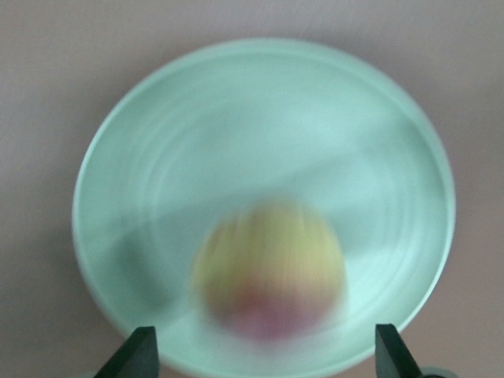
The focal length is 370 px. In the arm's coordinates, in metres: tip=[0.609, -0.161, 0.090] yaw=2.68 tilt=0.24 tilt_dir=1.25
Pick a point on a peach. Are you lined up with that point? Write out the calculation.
Peach: pixel (269, 278)
Going straight down, the gripper lands at: (268, 261)
Error right in the picture ~ 0.000 m
Error up in the picture ~ -0.010 m
Picture right, in the arm's axes = (cos(yaw), sin(yaw)) = (cos(2.68), sin(2.68)) = (-0.895, 0.445)
Picture up, in the arm's axes = (-sin(yaw), cos(yaw)) = (-0.445, -0.895)
Move = error right * picture right + error up * picture up = 0.000 * (-0.895, 0.445) + (-0.010) * (-0.445, -0.895) = (0.004, 0.009) m
Target = tip + move = (0.609, -0.161) + (0.004, 0.009) = (0.613, -0.152) m
Length of the move = sqrt(0.004**2 + 0.009**2) = 0.010 m
Lined up (within 0.02 m)? 0.010 < 0.02, so yes
